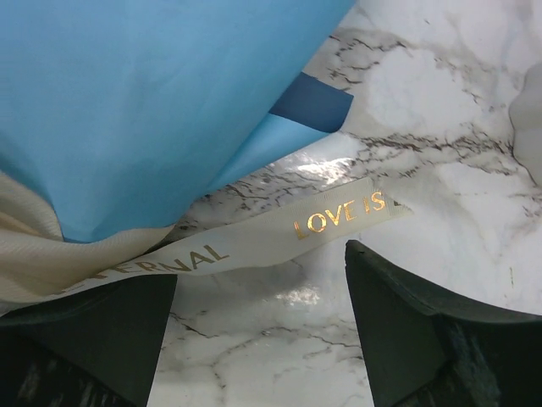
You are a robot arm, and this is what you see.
Operator: I want to know how far point x=166, y=369 is from the camera.
Robot: 16.0 cm.
Operator: Going by depth from the camera, is point x=249, y=327 the nearer one relative to point x=109, y=251?
Robot: No.
Operator: For this image, determine the depth of point x=486, y=34.
Robot: 17.4 cm.
Operator: Estimate how far from the lens point x=334, y=191 is.
Robot: 16.6 cm.
